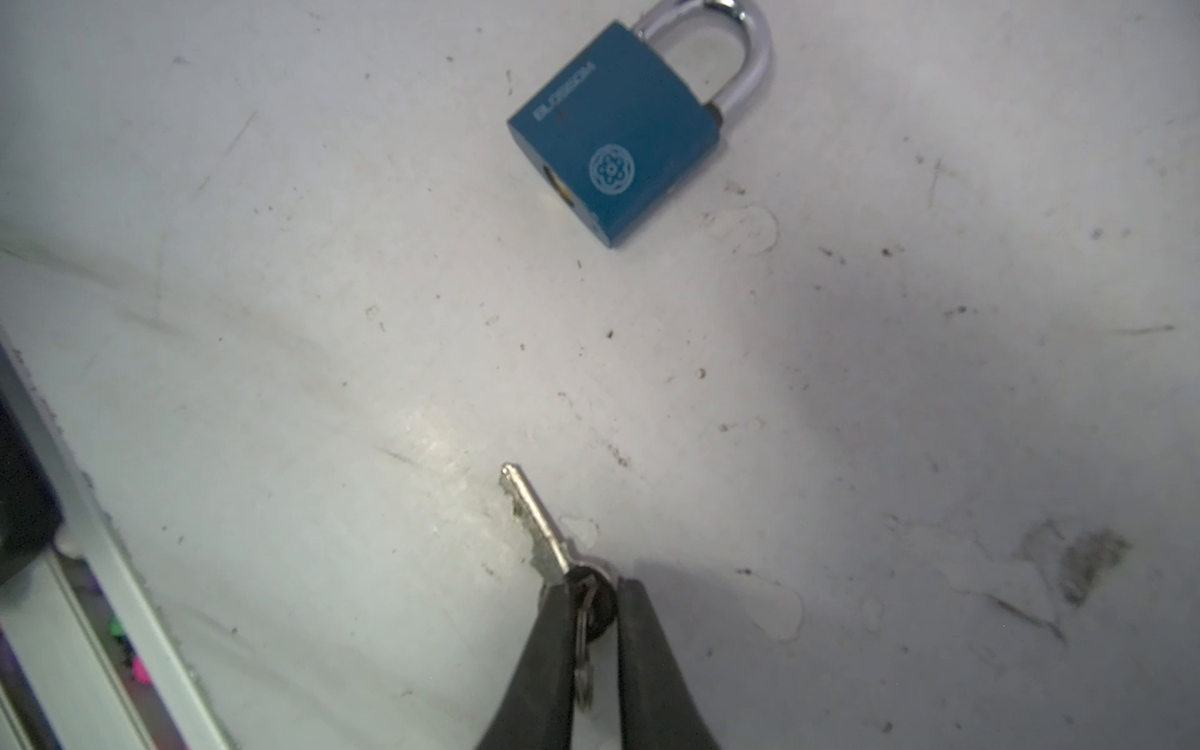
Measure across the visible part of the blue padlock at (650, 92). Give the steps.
True span ≈ 3.7 cm
Opposite edges: (597, 36), (709, 155)
Span in the image = sqrt((709 - 597)^2 + (155 - 36)^2) = 163 px
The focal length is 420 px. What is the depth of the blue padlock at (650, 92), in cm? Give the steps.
Depth = focal length * true span / span in the image = 420 * 3.7 / 163 = 9.5 cm
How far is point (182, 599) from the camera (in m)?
0.108
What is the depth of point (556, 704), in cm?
6.3
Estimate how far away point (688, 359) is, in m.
0.103
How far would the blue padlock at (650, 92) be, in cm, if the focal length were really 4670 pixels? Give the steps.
Depth = focal length * true span / span in the image = 4670 * 3.7 / 163 = 106.0 cm
